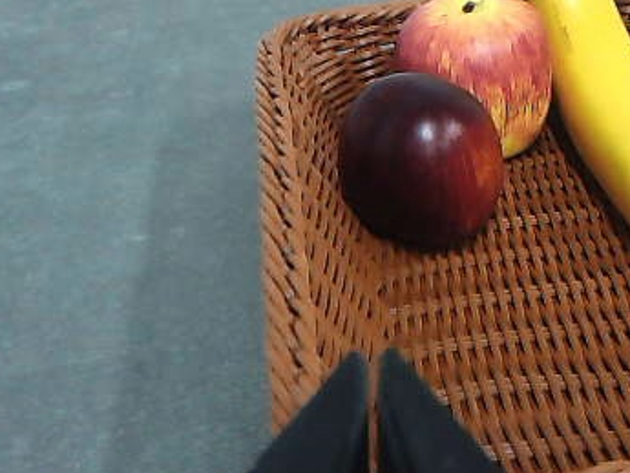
[request] Tell me how far into the scene the dark red-purple fruit @ (420,156) sits, measured from the camera.
[reply] The dark red-purple fruit @ (420,156) lies at roughly 29.3 centimetres from the camera.
[request] please estimate depth for the red-yellow apple @ (479,57)
[reply] Looking through the camera, the red-yellow apple @ (479,57) is about 32.9 centimetres away.
[request] Which of the banana @ (616,86) and the wicker basket @ (324,285) is at the greater distance from the camera?
[reply] Ranking the banana @ (616,86) and the wicker basket @ (324,285) by depth, the farther comes out as the banana.
